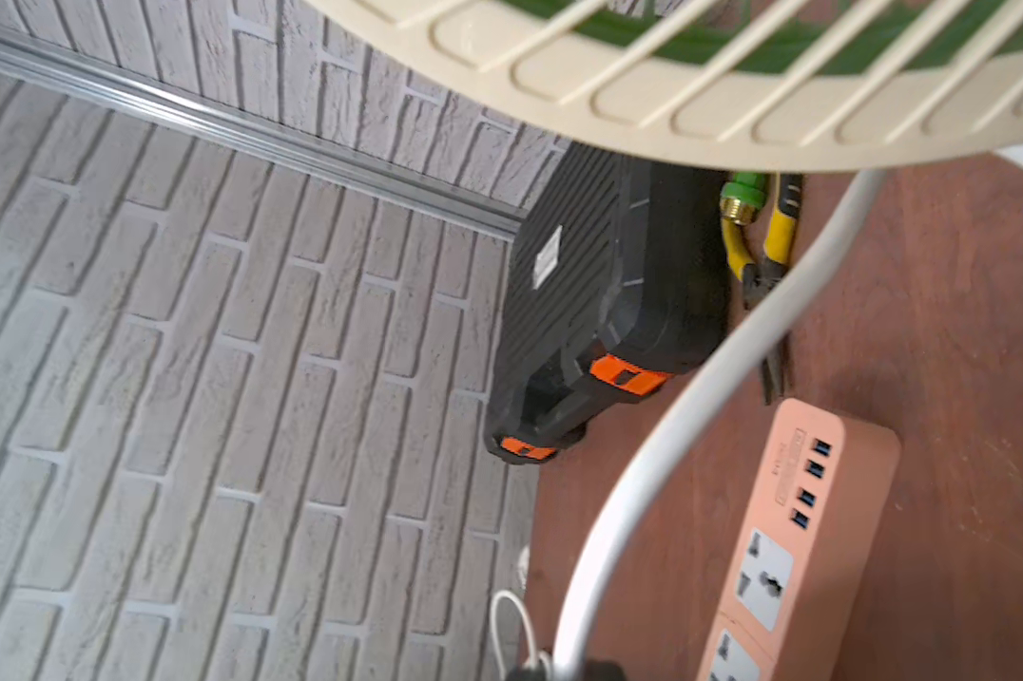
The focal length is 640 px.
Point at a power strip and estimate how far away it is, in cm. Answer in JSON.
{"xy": [829, 456], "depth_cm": 27.6}
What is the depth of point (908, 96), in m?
0.087
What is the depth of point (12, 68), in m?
0.736
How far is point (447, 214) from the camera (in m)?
0.873
